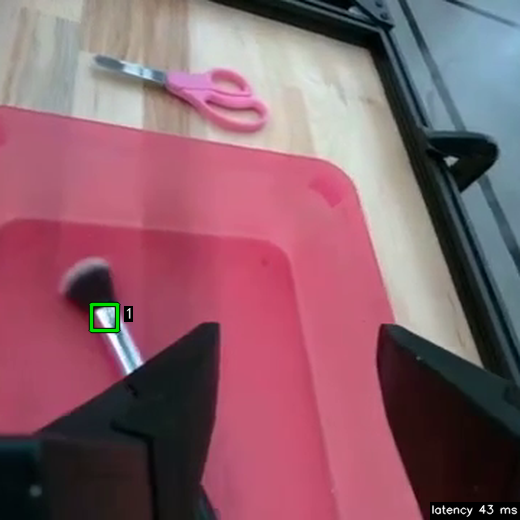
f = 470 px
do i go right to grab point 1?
No
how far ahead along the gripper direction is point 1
About 105 mm
